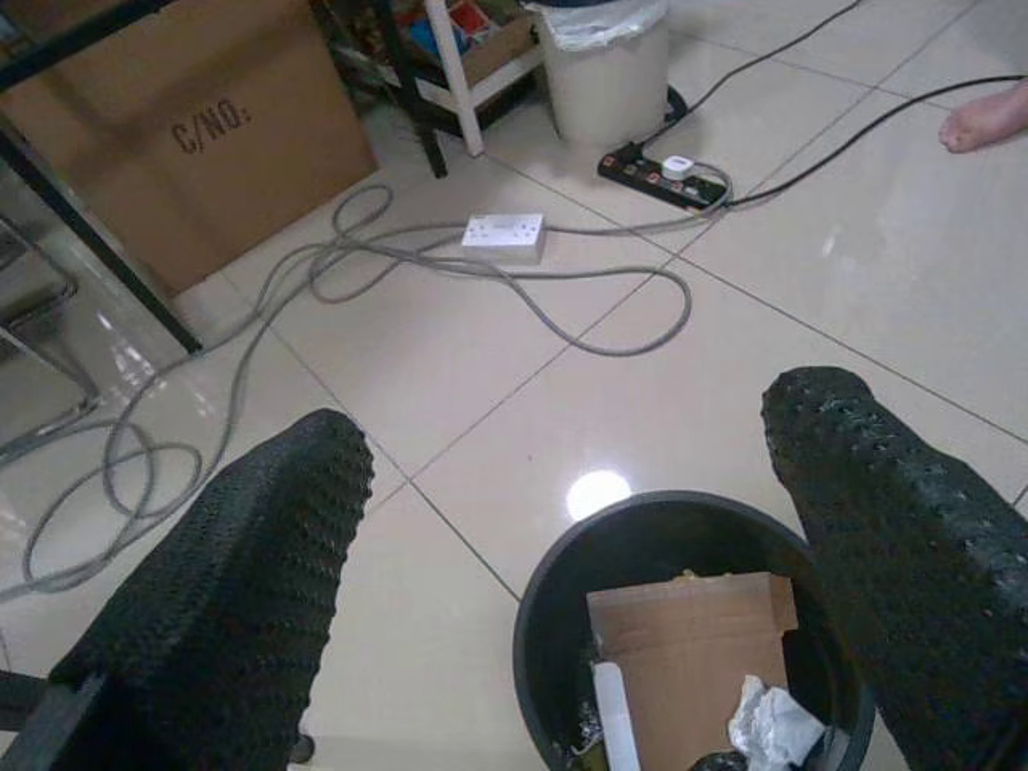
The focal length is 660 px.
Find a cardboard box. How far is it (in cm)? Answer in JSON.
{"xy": [201, 129], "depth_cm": 110.4}
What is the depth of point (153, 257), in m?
1.176
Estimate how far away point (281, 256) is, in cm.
125.3
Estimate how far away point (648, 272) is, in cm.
104.5
